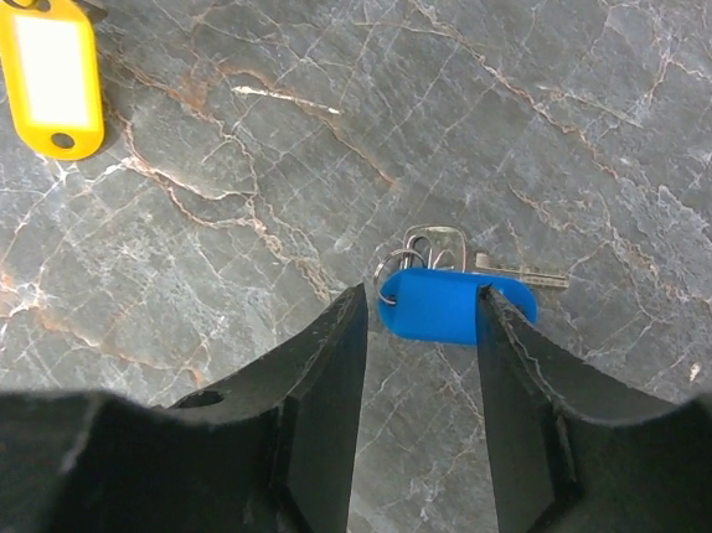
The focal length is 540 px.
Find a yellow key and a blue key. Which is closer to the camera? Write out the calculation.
Yellow key: at (44, 34), depth ≈ 14.0 cm
Blue key: at (431, 315), depth ≈ 16.0 cm
Comparison: 14.0 < 16.0
Closer: yellow key
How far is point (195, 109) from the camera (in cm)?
16.4
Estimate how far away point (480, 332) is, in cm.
13.2
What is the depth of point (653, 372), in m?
0.171
